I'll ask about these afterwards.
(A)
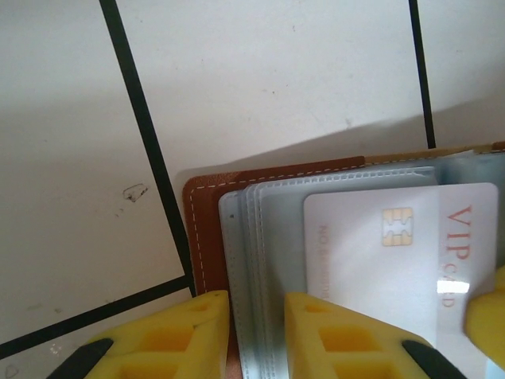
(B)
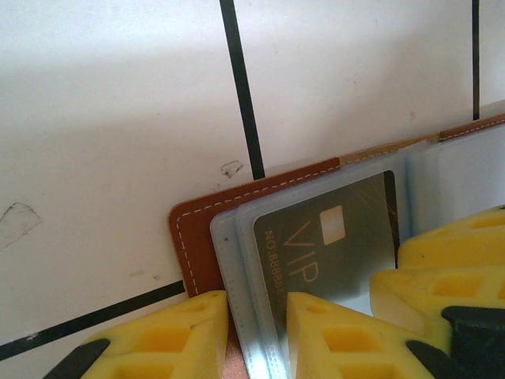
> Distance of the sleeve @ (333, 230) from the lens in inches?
3.8 inches
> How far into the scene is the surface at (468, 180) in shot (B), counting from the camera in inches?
4.4 inches
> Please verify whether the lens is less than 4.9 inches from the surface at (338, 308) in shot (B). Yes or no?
Yes
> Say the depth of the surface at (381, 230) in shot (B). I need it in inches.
4.1 inches
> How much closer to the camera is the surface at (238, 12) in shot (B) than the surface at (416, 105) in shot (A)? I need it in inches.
1.2 inches
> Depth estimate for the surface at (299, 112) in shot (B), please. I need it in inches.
3.9 inches
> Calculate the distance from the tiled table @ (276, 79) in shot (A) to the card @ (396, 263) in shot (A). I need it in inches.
2.6 inches
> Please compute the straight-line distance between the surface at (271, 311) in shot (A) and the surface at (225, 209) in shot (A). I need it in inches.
1.3 inches
